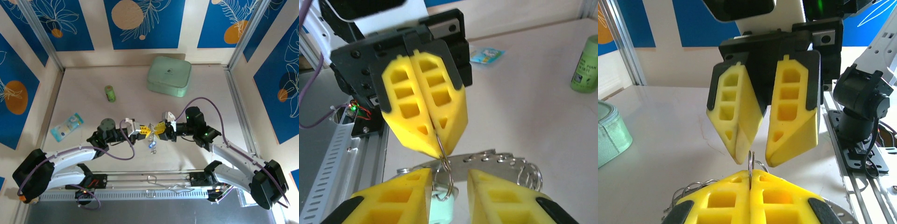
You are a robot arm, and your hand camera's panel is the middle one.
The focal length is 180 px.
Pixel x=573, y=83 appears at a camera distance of 39.6 centimetres.
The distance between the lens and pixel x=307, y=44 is 62.7 centimetres.
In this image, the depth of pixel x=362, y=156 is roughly 36.1 centimetres.
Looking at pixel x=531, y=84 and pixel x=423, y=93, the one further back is pixel x=531, y=84.
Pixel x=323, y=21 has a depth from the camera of 31.3 centimetres.
